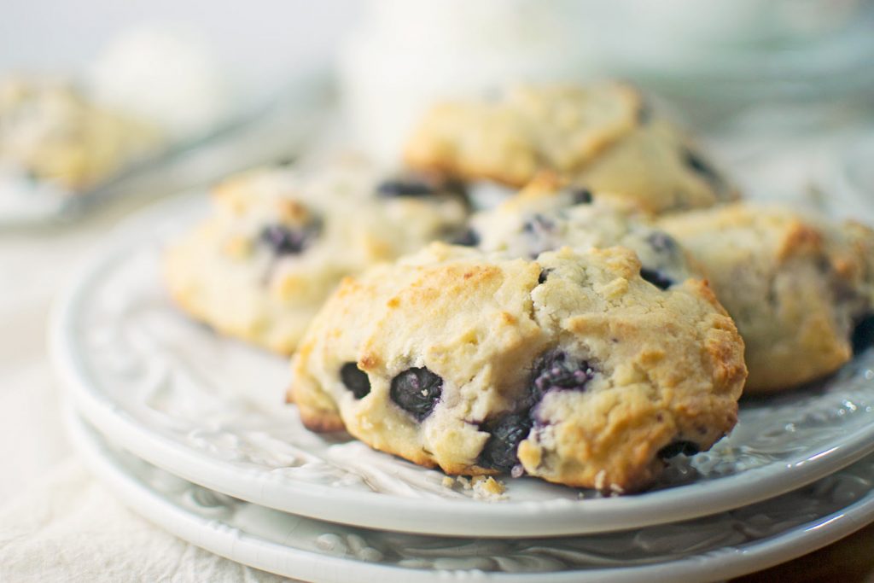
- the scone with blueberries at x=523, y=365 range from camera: 25.1 centimeters.
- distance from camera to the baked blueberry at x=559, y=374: 24.8 centimeters.
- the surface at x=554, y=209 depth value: 29.6 centimeters.
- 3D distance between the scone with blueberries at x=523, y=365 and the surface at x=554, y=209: 5.6 centimeters.
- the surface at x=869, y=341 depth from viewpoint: 29.5 centimeters.
